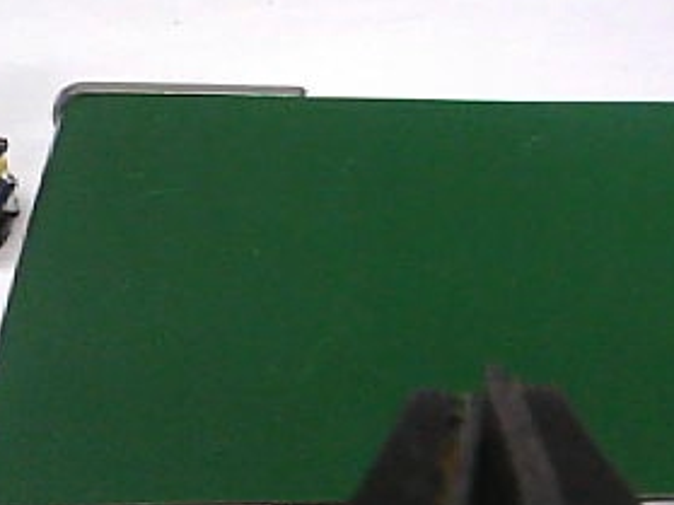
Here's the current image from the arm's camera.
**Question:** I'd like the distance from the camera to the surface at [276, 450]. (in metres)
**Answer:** Looking through the camera, the surface at [276, 450] is about 0.306 m away.

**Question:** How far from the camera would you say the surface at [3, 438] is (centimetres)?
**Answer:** From the lens, the surface at [3, 438] is about 31.1 cm away.

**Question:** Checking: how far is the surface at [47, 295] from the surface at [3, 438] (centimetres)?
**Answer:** The estimated distance from the surface at [3, 438] to the surface at [47, 295] is 4.7 cm.

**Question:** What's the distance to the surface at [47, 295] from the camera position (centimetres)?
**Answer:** Relative to the camera, the surface at [47, 295] sits at a depth of 34.2 cm.

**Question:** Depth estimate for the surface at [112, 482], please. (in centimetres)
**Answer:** Measured from the camera, the surface at [112, 482] is 30.1 cm away.

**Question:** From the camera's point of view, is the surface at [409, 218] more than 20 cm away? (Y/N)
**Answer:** Y

